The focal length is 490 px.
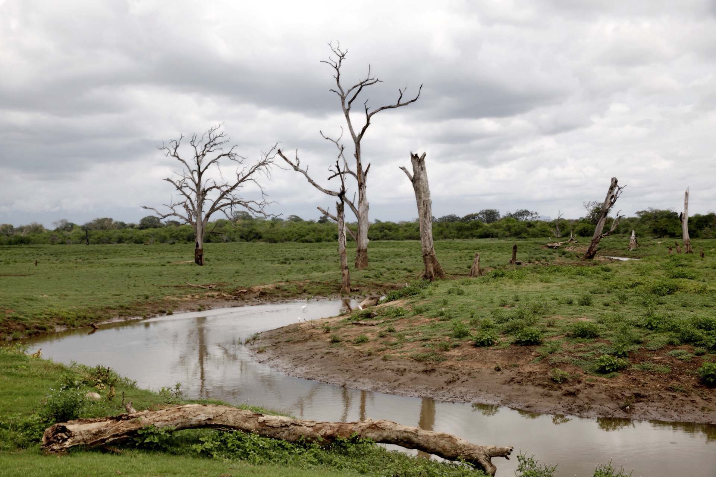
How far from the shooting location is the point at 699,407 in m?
9.10

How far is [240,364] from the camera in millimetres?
14453

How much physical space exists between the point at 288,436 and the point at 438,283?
15.6 metres

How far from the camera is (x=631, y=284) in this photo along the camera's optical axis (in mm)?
18359

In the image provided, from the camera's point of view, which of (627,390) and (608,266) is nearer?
(627,390)

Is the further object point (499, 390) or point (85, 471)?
point (499, 390)

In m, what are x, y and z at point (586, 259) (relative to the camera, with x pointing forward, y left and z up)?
(39.00, -18.03, -1.66)

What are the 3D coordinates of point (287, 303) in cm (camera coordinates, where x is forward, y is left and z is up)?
(2611, 372, -346)

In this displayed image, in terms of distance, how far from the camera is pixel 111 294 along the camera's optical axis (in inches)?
982

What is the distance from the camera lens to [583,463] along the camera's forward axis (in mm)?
7602

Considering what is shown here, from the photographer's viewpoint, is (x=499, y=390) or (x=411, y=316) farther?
(x=411, y=316)

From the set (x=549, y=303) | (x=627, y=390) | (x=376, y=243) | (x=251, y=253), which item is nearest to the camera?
(x=627, y=390)

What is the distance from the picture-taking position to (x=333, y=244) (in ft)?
212

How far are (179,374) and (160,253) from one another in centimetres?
4712

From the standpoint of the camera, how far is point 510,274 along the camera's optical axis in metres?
23.4

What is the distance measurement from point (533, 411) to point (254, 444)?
18.5ft

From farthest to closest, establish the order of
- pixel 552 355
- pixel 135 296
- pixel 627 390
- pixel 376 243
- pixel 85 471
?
pixel 376 243
pixel 135 296
pixel 552 355
pixel 627 390
pixel 85 471

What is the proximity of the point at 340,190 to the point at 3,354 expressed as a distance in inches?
920

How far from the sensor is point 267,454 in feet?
23.0

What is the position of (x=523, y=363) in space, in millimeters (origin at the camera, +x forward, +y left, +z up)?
(11562, -3871, -2937)

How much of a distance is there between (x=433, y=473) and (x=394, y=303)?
41.3 ft

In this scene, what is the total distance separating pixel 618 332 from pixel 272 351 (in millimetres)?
9925

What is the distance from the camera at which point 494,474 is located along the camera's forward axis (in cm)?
690
